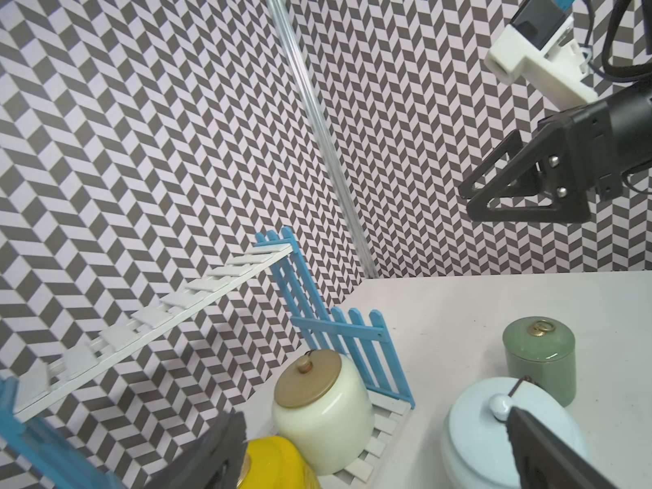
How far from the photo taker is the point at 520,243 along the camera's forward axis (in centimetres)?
60.8

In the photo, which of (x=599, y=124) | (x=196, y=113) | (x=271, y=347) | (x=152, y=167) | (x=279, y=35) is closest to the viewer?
(x=599, y=124)

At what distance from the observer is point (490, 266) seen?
2.219ft

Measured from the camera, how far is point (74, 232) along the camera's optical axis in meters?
0.461

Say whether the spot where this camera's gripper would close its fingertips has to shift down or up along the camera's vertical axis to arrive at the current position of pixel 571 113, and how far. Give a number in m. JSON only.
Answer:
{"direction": "up", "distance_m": 0.144}

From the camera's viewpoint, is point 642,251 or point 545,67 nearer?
point 545,67

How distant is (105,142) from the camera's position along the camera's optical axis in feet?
1.637

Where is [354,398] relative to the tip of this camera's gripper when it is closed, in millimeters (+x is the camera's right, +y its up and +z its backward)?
(27, -138, -262)

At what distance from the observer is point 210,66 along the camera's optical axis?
25.05 inches

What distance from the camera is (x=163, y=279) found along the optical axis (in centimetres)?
52.9

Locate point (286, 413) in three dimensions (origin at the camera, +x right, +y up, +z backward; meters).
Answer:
(-0.048, -0.203, -0.345)

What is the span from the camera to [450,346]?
0.466 meters

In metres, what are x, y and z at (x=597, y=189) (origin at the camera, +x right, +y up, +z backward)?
(0.194, 0.038, -0.174)

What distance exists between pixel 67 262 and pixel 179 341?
0.195 m

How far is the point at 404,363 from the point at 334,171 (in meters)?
0.568

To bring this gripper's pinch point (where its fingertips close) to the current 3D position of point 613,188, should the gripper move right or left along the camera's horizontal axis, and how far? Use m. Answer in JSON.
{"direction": "right", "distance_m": 0.189}

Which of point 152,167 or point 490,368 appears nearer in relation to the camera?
point 490,368

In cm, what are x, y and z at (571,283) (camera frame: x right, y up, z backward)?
(48.1, -7.0, -47.2)

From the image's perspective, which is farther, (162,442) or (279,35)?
(279,35)

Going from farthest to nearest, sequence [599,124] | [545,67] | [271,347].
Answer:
[271,347] > [545,67] > [599,124]

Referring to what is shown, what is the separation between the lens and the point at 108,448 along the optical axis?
0.448 meters

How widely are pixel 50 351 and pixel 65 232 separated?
0.514ft

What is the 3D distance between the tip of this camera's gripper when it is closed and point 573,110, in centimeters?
24.1

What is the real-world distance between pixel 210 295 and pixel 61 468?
16.7cm

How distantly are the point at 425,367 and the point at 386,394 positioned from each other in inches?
3.39

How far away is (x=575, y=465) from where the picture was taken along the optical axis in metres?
0.056

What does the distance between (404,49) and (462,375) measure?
2.107 ft
